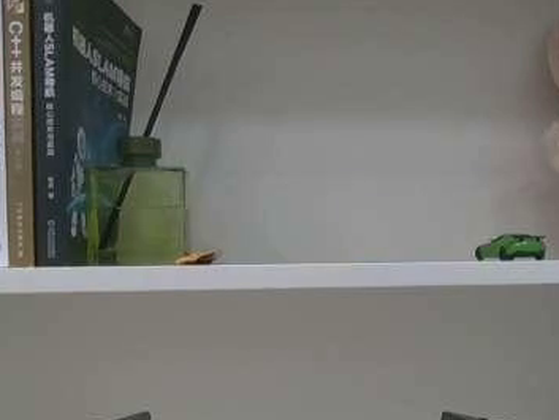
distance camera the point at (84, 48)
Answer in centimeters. approx. 56.2cm
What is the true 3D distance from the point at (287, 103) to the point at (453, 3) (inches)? approx. 8.9in
